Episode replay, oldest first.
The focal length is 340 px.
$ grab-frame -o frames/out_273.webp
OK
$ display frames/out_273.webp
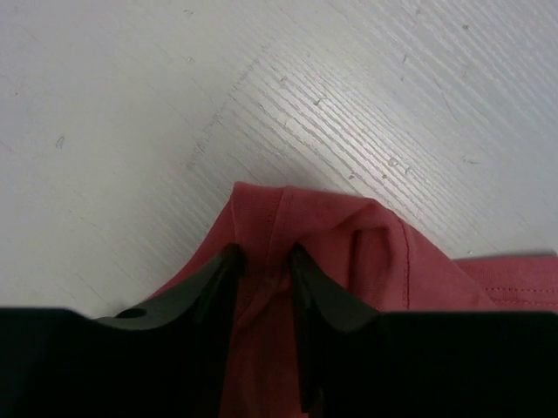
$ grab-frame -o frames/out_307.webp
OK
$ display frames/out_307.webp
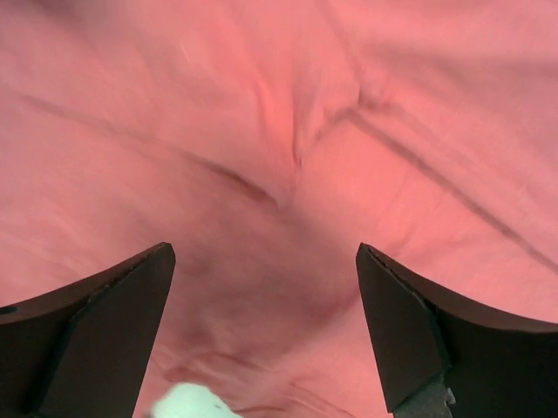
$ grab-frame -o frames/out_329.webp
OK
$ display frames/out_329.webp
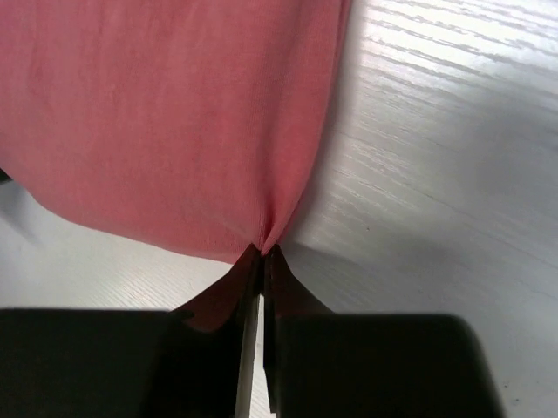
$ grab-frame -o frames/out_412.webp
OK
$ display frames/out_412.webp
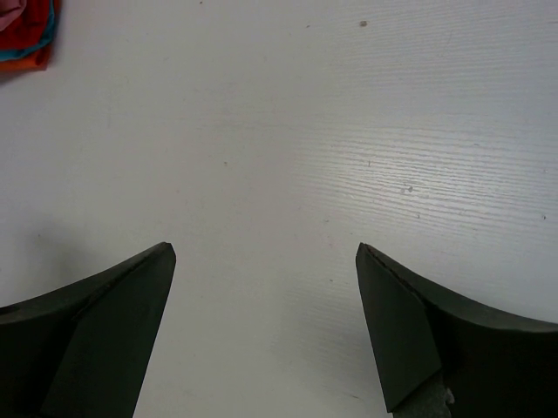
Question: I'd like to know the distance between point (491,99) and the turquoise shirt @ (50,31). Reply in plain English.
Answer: Between point (491,99) and the turquoise shirt @ (50,31), the distance is 24.2 in.

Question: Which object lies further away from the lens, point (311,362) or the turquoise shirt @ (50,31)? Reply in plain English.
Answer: Of the two, point (311,362) and the turquoise shirt @ (50,31), the farther is the turquoise shirt @ (50,31).

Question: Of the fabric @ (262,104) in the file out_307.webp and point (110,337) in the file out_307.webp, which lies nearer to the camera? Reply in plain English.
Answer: Between the fabric @ (262,104) in the file out_307.webp and point (110,337) in the file out_307.webp, the one closer to the camera is point (110,337) in the file out_307.webp.

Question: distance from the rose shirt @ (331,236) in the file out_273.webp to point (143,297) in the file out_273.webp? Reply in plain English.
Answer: The direct distance between the rose shirt @ (331,236) in the file out_273.webp and point (143,297) in the file out_273.webp works out to 3.7 in.

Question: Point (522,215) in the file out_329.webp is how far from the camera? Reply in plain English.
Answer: Point (522,215) in the file out_329.webp has a depth from the camera of 4.1 in.

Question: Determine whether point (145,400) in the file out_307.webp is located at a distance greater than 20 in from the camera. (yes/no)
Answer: no

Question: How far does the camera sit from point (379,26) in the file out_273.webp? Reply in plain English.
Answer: Along the camera's viewing axis, point (379,26) in the file out_273.webp is 5.5 in out.

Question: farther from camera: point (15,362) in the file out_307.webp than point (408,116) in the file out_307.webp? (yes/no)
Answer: no

